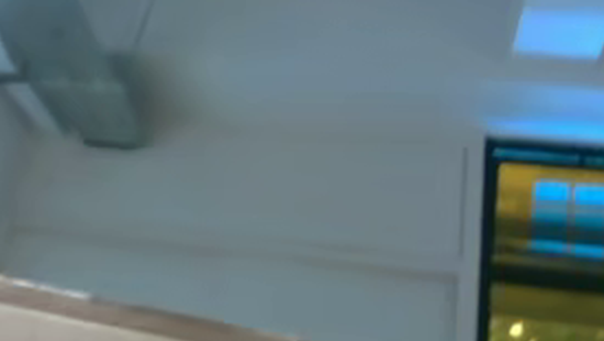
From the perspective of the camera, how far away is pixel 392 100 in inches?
113.10

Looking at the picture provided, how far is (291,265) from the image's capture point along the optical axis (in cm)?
282.5

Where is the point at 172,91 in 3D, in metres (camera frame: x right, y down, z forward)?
(-0.556, -0.337, 3.066)

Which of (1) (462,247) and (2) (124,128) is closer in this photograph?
(1) (462,247)

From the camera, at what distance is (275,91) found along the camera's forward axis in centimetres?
293.8

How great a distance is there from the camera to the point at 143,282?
9.408 ft

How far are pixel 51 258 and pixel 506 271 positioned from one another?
1864mm

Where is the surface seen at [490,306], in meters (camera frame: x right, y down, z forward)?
(0.721, 0.521, 2.710)

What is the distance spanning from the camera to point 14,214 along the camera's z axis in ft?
10.075

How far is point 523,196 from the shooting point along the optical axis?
114.61 inches

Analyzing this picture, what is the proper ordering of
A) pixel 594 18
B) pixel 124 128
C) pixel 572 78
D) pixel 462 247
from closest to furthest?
pixel 594 18 < pixel 572 78 < pixel 462 247 < pixel 124 128

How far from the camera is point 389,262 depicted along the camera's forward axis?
2.774 metres

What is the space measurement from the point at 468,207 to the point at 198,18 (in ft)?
4.376

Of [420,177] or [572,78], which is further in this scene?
[420,177]

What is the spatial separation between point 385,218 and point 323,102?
0.541 meters

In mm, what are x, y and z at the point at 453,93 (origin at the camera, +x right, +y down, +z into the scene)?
(586, -296, 2772)

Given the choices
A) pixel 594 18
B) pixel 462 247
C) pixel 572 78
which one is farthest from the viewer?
pixel 462 247

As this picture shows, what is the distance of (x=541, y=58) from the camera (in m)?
2.614

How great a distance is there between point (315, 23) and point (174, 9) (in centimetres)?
59.2

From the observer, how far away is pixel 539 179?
9.644 ft

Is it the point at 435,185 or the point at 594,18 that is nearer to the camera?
the point at 594,18

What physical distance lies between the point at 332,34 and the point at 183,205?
942mm

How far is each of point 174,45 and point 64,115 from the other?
626 millimetres
